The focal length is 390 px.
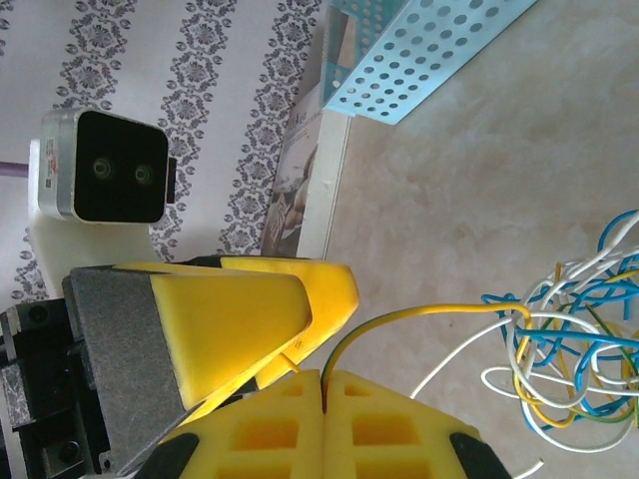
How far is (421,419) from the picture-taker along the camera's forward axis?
68mm

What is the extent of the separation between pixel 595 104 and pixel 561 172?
40 millimetres

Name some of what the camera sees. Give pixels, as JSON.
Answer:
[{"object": "yellow-green strand", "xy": [419, 311]}]

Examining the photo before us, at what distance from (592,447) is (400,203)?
24.0 cm

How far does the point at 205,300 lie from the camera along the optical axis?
0.098 meters

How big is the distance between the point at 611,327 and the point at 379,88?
10.28 inches

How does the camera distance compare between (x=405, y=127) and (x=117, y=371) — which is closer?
(x=117, y=371)

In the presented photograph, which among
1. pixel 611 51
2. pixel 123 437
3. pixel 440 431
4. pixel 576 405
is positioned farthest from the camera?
pixel 611 51

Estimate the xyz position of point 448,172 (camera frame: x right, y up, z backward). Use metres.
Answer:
(0.106, 0.059, -0.321)

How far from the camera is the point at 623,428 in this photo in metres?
0.176

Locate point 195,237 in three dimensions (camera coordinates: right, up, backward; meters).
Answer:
(-0.204, 0.011, -0.642)

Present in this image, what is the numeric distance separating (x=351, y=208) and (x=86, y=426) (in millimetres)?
378

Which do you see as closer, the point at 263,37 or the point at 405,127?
the point at 405,127

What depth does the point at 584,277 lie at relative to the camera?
0.638ft

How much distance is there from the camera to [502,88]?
28.7 cm

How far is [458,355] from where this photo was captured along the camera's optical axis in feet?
0.887

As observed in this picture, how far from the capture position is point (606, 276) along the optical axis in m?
0.191

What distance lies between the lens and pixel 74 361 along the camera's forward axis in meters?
0.123
